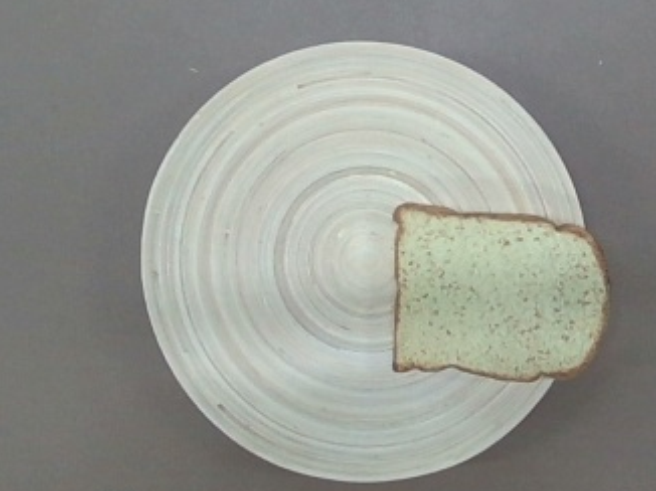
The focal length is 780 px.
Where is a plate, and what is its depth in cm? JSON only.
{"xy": [294, 314], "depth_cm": 55.2}
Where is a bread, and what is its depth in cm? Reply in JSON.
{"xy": [502, 294], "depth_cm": 51.3}
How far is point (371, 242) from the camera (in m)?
0.547
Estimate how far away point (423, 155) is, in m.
0.531
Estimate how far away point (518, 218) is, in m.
0.514
